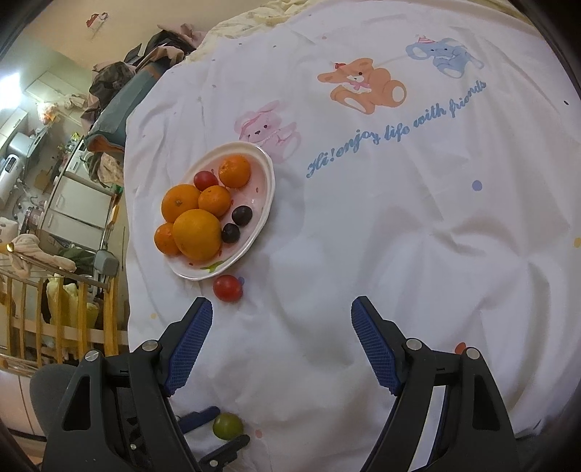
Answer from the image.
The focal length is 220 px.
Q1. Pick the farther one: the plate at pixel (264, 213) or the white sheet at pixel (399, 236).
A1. plate

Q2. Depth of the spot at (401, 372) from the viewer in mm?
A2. 60

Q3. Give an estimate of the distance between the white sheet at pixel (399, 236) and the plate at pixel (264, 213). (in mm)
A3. 135

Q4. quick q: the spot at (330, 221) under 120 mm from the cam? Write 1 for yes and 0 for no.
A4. 0

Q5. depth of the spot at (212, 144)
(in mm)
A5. 340

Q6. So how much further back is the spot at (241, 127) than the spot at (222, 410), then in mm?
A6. 143

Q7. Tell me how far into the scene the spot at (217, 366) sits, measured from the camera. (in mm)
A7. 212

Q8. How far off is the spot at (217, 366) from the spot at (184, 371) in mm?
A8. 165

